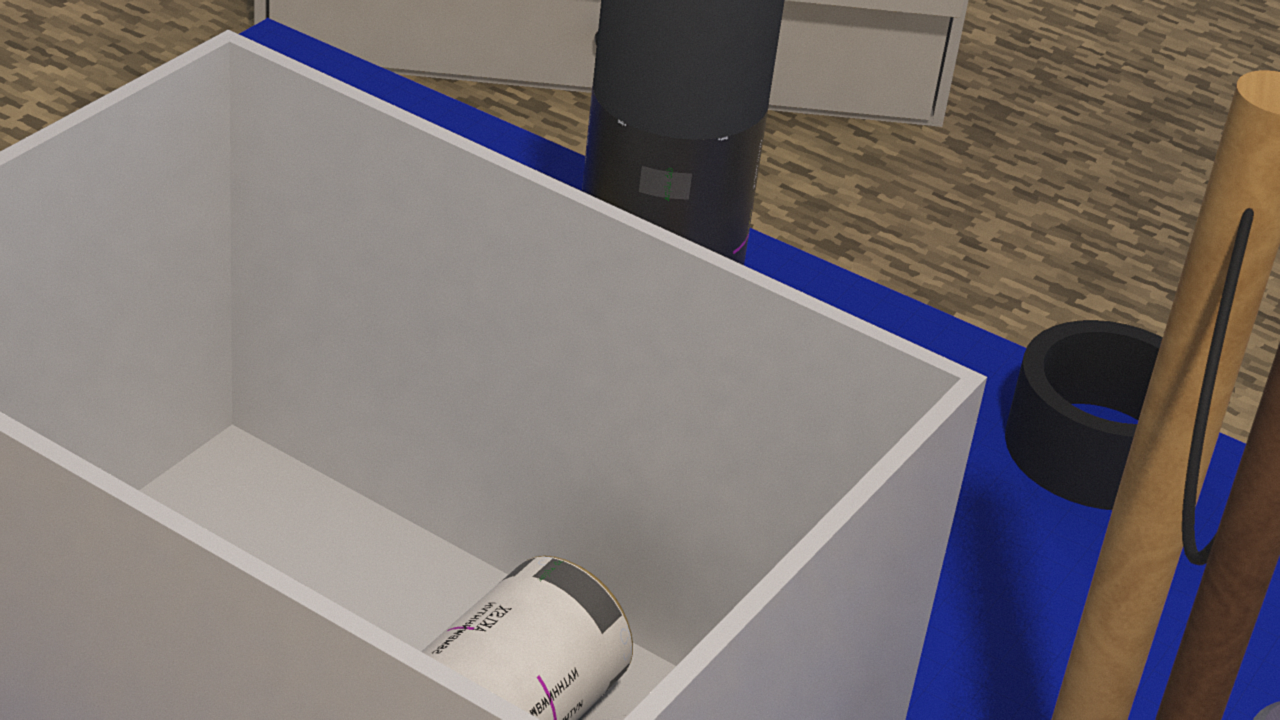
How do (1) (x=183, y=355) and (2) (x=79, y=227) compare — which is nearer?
(2) (x=79, y=227)

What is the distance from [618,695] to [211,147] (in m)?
0.30

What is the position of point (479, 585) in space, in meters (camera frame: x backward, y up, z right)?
(-1.090, -0.105, -0.074)

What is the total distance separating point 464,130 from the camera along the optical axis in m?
1.41

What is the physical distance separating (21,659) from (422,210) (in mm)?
262

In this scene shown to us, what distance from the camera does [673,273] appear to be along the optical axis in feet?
3.11

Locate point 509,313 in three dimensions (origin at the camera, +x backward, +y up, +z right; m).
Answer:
(-1.014, 0.020, -0.056)

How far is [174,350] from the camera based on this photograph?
109.6 cm

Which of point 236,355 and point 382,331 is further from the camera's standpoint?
point 236,355

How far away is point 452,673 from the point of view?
74.0 centimetres

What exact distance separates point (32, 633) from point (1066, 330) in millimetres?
583

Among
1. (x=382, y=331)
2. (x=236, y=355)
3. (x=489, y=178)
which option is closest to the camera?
(x=489, y=178)

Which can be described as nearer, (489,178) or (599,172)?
(489,178)

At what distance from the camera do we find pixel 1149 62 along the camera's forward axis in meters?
2.87

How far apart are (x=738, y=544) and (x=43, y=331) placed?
311mm

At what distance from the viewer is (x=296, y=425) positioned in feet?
3.73

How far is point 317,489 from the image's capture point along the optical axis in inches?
44.58

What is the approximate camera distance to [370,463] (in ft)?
3.67

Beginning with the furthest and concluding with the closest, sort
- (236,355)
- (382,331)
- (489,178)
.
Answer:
(236,355)
(382,331)
(489,178)

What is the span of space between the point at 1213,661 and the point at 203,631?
1.172 feet

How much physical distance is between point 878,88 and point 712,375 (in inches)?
68.50

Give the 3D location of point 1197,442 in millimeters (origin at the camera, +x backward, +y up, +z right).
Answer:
(-764, -27, 181)

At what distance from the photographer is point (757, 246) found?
1.34m
